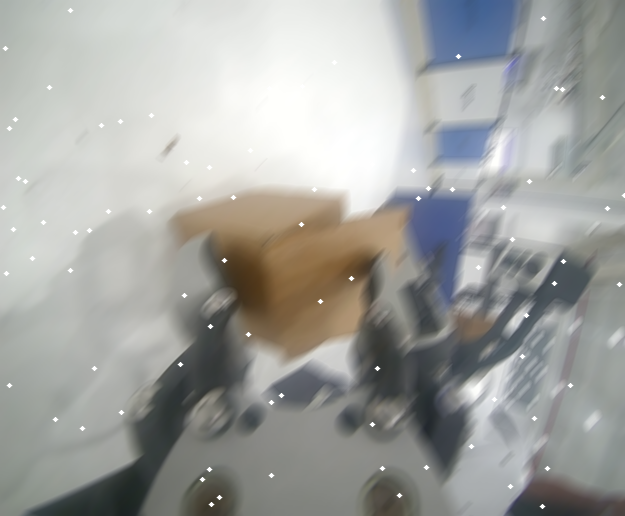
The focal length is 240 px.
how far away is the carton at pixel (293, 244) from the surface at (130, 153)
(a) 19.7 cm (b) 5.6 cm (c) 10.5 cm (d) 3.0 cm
c

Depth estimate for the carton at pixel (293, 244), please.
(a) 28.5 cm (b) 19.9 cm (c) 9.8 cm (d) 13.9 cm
c

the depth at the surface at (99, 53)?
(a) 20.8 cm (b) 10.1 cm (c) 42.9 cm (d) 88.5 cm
b

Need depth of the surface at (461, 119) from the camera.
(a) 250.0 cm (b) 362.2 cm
b

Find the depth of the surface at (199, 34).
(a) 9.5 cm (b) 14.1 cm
b

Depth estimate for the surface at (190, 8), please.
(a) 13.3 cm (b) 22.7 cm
a

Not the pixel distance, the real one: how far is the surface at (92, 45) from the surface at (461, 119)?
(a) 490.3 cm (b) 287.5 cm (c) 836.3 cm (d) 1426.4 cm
a

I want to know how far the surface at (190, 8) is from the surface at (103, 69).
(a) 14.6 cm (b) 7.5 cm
b

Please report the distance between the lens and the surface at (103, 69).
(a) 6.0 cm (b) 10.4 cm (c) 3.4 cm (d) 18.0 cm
b

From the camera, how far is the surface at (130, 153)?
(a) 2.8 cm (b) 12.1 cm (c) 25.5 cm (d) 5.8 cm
b

